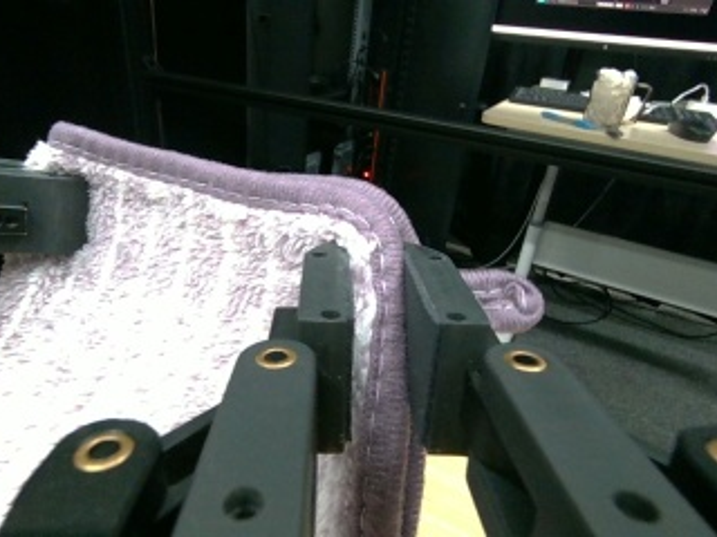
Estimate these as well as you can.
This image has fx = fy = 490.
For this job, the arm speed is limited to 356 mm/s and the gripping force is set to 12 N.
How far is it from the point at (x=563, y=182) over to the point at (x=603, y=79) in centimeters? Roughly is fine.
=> The distance is about 71 centimetres.
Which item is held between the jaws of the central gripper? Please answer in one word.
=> Towel
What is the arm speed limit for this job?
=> 356 mm/s
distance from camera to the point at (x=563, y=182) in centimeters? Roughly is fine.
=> Depth: 165 centimetres.
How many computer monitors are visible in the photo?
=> One computer monitor is visible.
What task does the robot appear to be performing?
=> The robot appears to be handling or folding a cloth by its edge.
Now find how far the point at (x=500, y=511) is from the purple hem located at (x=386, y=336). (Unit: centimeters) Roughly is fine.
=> Approximately 4 centimetres.
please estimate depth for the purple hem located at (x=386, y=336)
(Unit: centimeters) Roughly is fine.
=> Roughly 10 centimetres.
